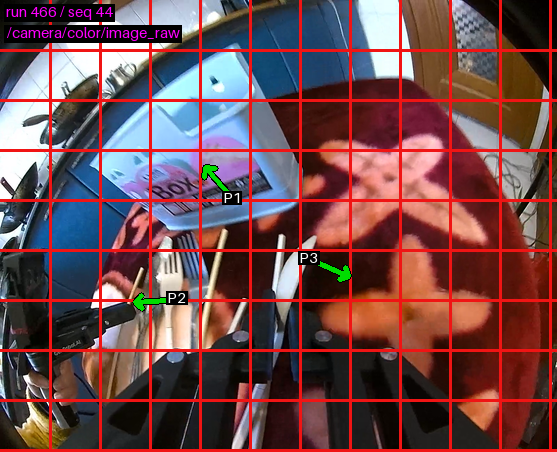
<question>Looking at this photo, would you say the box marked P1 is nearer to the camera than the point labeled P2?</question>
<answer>Yes.</answer>
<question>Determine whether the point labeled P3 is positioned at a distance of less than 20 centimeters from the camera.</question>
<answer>Yes.</answer>
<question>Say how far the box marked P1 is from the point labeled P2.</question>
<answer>18.5 centimeters.</answer>
